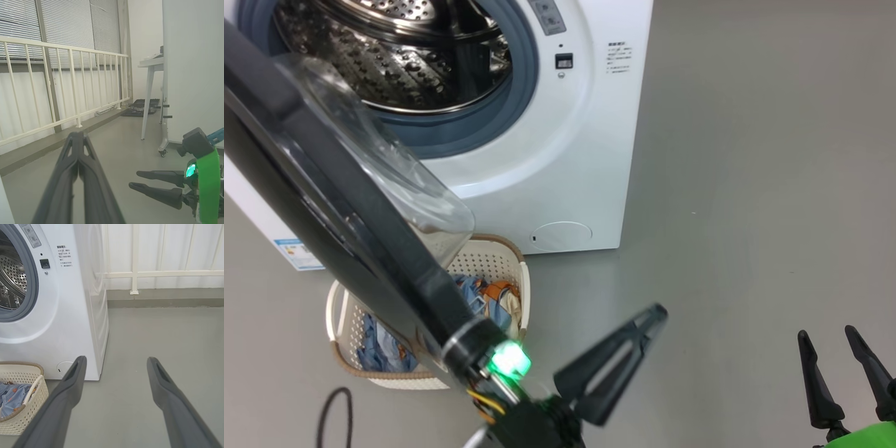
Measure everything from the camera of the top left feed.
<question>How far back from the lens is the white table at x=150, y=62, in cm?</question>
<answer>Approx. 120.9 centimeters.</answer>
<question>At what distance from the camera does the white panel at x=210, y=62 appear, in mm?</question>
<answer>Approx. 1055 millimeters.</answer>
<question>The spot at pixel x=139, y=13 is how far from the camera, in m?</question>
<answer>Approx. 2.207 meters.</answer>
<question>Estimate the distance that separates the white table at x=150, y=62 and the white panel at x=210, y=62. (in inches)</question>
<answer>Approx. 14.1 inches.</answer>
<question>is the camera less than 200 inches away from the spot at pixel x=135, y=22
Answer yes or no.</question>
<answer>Yes.</answer>
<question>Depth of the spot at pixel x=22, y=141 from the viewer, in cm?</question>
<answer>Approx. 139.5 centimeters.</answer>
